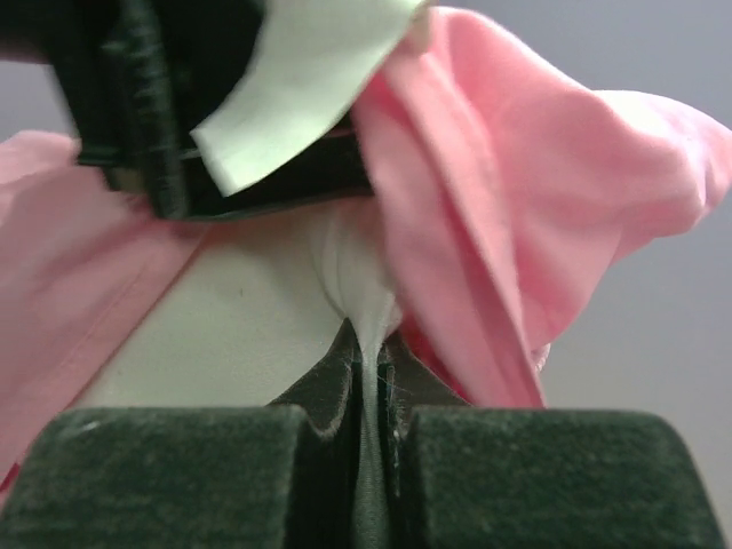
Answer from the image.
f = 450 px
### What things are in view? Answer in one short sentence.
Pink and whitish cloth, a dark gripper at the bottom, another dark device at the top, and a plain grey background are in view.

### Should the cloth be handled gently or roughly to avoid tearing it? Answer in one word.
Gently

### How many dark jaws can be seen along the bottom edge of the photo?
Two jaws.

### How far into the scene is the spot at [251, 332], counting from the camera, in millimetres?
157

